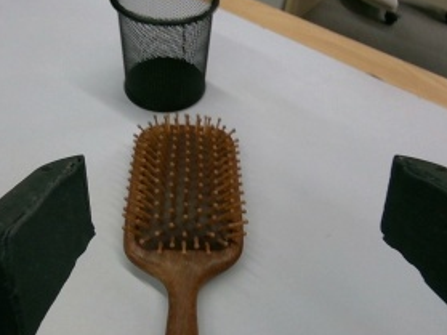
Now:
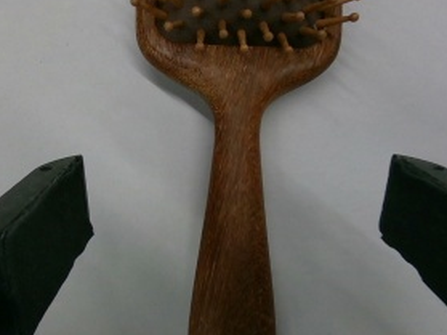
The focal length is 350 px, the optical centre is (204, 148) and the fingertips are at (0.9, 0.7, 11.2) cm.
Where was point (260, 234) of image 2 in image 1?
out of view
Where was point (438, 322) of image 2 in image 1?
out of view
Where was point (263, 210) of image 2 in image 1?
out of view
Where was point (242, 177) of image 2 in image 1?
[185, 332]
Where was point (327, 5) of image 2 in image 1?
[234, 225]
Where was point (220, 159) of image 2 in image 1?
[171, 321]
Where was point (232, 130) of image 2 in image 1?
[179, 302]
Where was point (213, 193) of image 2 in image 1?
out of view
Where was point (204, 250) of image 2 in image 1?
out of view
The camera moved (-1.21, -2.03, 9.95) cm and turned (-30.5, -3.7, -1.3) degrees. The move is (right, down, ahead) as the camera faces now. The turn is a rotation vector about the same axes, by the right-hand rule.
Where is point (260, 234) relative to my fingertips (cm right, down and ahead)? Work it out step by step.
In image 1: out of view, so can't triangulate
Depth by eye ~ 12.2 cm
Right of the camera = (x - centre x) * depth / focal length = (260 - 204) * 12.2 / 350 = 2.0 cm
Down from the camera = (y - centre y) * depth / focal length = (234 - 148) * 12.2 / 350 = 3.0 cm
Offset = (right, down, depth) - fingertips = (2.0, 3.0, 12.2) - (0.9, 0.7, 11.2) = (1.1, 2.3, 1.0) cm
Would the fingertips close on that exact spot? no
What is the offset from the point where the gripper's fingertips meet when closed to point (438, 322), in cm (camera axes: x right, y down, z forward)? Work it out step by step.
In image 1: out of view, so can't triangulate
Depth by eye ~ 13.2 cm
Right of the camera ~ 8.9 cm
Down from the camera ~ 6.7 cm
Offset = (right, down, depth) - fingertips = (8.9, 6.7, 13.2) - (0.9, 0.7, 11.2) = (8.0, 6.0, 2.0) cm
Would the fingertips close on that exact spot? no
